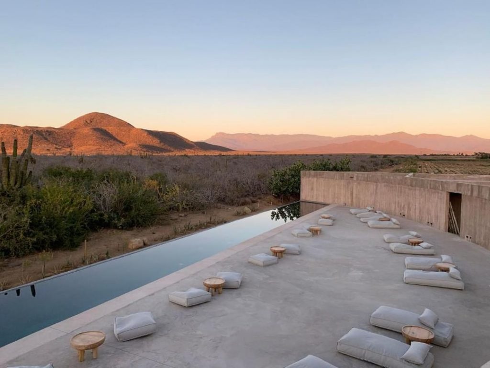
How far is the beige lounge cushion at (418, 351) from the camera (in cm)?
390.2
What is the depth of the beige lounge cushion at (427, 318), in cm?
475.8
